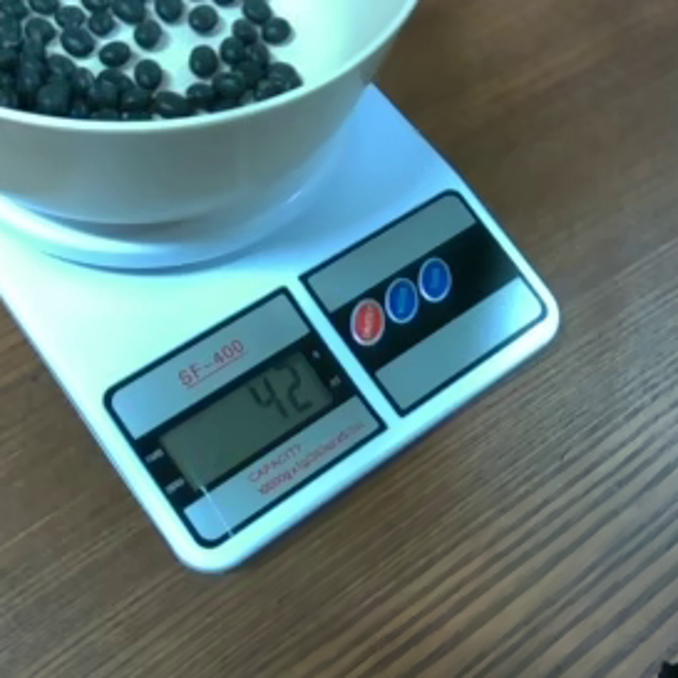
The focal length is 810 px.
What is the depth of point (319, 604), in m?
0.24
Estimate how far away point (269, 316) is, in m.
0.25
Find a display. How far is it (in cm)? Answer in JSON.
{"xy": [276, 401], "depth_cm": 24.4}
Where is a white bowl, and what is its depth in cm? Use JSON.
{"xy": [115, 172], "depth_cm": 18.7}
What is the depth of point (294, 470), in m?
0.24
